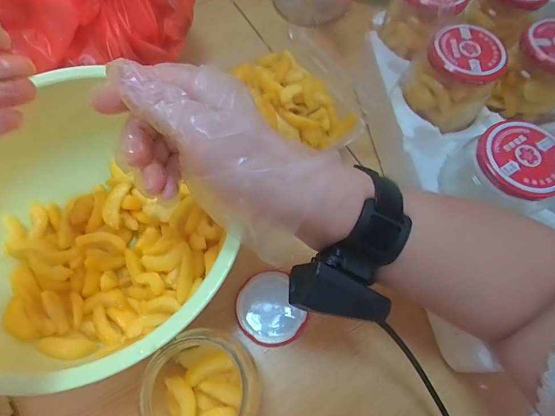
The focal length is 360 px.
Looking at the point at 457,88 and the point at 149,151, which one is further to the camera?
the point at 457,88

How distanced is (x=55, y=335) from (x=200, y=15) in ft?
1.570

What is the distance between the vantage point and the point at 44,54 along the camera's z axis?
1.113ft

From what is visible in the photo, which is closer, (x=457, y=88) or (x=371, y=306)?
(x=371, y=306)

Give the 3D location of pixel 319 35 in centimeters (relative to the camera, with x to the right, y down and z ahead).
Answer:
(6.1, -25.4, 53.1)

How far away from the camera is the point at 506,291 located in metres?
0.254

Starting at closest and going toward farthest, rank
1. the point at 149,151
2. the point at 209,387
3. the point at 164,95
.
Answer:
the point at 164,95
the point at 149,151
the point at 209,387

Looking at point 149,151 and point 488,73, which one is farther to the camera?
point 488,73

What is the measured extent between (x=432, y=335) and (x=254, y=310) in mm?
171

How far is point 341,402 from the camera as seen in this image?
0.333 m

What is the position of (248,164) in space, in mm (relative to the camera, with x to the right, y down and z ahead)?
(-16, -25, 203)

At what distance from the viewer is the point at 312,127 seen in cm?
39.5

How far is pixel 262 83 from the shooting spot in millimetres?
408

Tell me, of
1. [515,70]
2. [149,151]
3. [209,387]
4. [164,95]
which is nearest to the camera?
[164,95]

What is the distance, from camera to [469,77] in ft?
1.082

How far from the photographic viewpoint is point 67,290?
33.5cm

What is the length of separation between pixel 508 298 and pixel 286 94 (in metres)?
0.276

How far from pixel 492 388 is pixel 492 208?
0.622 ft

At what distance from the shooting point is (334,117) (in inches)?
15.76

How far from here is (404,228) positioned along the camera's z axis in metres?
0.235

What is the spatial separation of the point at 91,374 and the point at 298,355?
0.616 ft

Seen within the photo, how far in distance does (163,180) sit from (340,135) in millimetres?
223

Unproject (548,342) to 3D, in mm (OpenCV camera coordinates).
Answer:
(182, 90, 243)
